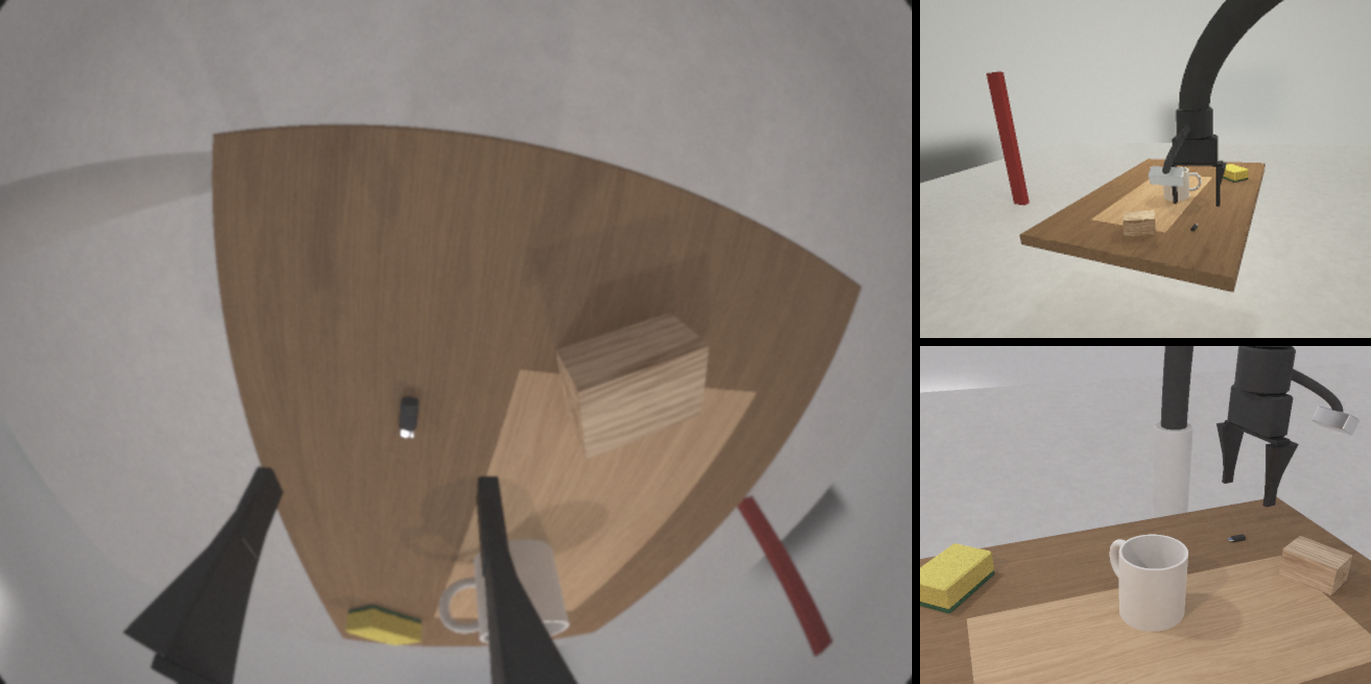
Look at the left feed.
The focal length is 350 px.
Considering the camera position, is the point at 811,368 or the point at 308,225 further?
the point at 811,368

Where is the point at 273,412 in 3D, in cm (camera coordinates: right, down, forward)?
(-11.5, 4.4, 19.8)

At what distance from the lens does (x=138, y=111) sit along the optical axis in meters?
0.616

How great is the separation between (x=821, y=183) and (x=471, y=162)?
1712 mm

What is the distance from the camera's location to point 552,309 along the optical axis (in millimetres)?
172

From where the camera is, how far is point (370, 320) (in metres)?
0.172

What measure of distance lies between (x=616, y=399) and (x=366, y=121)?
0.887 metres

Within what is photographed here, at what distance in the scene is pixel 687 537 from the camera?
0.318 m

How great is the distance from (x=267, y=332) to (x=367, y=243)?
3.00 inches

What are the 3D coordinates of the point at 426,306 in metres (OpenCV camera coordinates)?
(-0.014, -0.017, 0.170)

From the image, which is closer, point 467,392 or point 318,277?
point 318,277

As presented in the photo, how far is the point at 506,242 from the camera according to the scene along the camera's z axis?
6.11 inches

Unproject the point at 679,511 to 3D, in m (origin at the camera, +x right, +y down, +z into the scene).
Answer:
(0.231, 0.176, 0.283)

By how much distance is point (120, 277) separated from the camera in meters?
0.876

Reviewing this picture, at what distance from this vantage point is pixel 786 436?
9.71 inches

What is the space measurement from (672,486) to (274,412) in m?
0.325

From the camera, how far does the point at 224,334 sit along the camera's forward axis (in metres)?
1.012

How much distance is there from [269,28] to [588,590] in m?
1.376

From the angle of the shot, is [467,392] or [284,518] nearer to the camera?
[467,392]

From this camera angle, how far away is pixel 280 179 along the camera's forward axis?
136 mm

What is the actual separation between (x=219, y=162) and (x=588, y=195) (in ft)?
0.582
